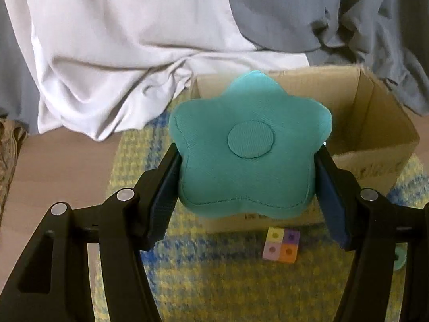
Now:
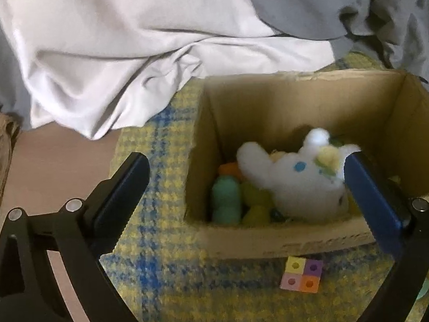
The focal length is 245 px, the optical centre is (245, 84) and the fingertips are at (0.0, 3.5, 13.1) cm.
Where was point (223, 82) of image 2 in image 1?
[209, 79]
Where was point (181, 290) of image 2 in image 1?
[174, 263]
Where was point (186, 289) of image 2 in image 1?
[179, 261]
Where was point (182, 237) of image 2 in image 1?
[176, 216]
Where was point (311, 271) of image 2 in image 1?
[289, 240]
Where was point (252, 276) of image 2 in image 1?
[238, 247]
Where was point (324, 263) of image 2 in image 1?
[302, 235]
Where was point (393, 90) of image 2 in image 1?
[350, 83]
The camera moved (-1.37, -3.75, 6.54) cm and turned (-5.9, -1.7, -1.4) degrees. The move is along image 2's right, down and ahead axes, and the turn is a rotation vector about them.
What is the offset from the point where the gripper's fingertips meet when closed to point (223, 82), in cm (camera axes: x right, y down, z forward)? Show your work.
Same point in image 1: (209, 79)
Lens distortion: small
Without the rotation = (209, 79) rotated by (5.9, 1.7, 1.4) degrees = (217, 53)
Disparity in y = 53 − 82 = -29 px
Pixels from centre = 53 − 84 = -31 px
Depth = (focal length × move down − pixels from centre × move ahead) / disparity = (245 × (-3.75) − (-31) × 6.54) / (-29) = (-918.75 − (-202.74)) / (-29) = -716.01 / (-29) = 24.7 cm
Right of the camera = (x − centre x) × depth / focal length = (223 − 245) × 24.7 / 245 = -2.2 cm
Down from the camera = (y − centre y) × depth / focal length = (82 − 84) × 24.7 / 245 = -0.2 cm
From the fingertips = (right, down, depth) − fingertips = (-2.2, -0.2, 24.7) − (0.0, 3.5, 13.1) = (-2.2, -3.7, 11.6) cm
If I closed now, would that point be between the fingertips? no
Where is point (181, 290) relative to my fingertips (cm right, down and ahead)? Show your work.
Same point in image 1: (174, 263)
Lens distortion: too large to triangulate
Depth ≈ 19.8 cm
Right of the camera ≈ -7.3 cm
Down from the camera ≈ 23.4 cm
From the fingertips = (right, down, depth) − fingertips = (-7.3, 23.4, 19.8) − (0.0, 3.5, 13.1) = (-7.3, 19.9, 6.7) cm
If I closed now, would that point be between the fingertips? no
